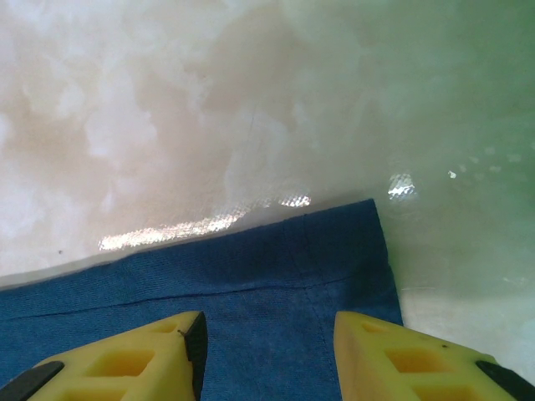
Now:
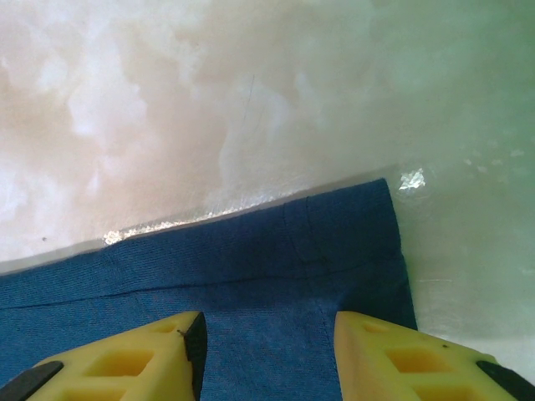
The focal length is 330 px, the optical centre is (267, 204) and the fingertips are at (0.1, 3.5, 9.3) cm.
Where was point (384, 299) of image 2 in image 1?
[374, 305]
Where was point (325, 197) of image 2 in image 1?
[321, 215]
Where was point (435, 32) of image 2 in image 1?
[418, 69]
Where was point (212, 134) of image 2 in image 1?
[218, 156]
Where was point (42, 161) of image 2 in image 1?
[59, 180]
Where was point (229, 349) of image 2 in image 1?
[234, 353]
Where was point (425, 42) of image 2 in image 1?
[409, 76]
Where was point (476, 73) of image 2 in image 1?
[455, 102]
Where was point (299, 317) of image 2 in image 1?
[298, 322]
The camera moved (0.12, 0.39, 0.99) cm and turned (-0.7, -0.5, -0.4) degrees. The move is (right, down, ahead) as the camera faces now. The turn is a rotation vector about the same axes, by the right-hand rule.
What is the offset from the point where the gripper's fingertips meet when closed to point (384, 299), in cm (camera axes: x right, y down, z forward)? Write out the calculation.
Same point in image 1: (374, 305)
Lens distortion: small
Without the rotation = (374, 305) rotated by (0.7, 0.5, 0.4) degrees = (376, 302)
Disparity in x = 376 - 384 = -8 px, too small to triangulate
Depth: about 9.0 cm
Right of the camera = (x - centre x) * depth / focal length = (384 - 267) * 9.0 / 330 = 3.2 cm
Down from the camera = (y - centre y) * depth / focal length = (299 - 204) * 9.0 / 330 = 2.6 cm
Offset = (right, down, depth) - fingertips = (3.2, 2.6, 9.0) - (0.1, 3.5, 9.3) = (3.1, -0.9, -0.3) cm
Would the fingertips close on that exact spot? maybe
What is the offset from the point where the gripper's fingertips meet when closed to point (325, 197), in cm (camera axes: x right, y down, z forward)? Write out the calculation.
Same point in image 1: (321, 215)
Lens distortion: small
Without the rotation = (321, 215) rotated by (0.7, 0.5, 0.4) degrees = (324, 211)
Disparity in y = 211 - 197 = 14 px
Pixels from centre = 211 - 204 = 7 px
Depth = (focal length * move down - pixels from centre * move ahead) / disparity = (330 * 0.39 - 7 * 0.99) / 14 = (128.7 - 6.93) / 14 = 121.77 / 14 = 8.7 cm
Right of the camera = (x - centre x) * depth / focal length = (325 - 267) * 8.7 / 330 = 1.5 cm
Down from the camera = (y - centre y) * depth / focal length = (197 - 204) * 8.7 / 330 = -0.2 cm
Offset = (right, down, depth) - fingertips = (1.5, -0.2, 8.7) - (0.1, 3.5, 9.3) = (1.4, -3.7, -0.6) cm
Would the fingertips close on that exact spot? no
